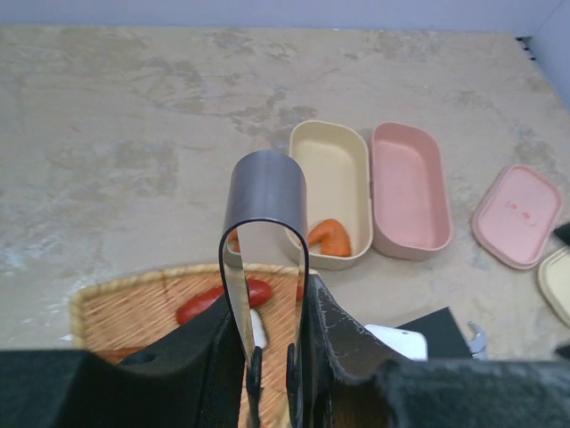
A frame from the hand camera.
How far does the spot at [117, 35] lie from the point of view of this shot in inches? 22.0 inches
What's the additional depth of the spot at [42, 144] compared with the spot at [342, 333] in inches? 14.3 inches
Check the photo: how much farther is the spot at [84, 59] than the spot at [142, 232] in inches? 3.9 inches
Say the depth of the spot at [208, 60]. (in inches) 22.4 inches
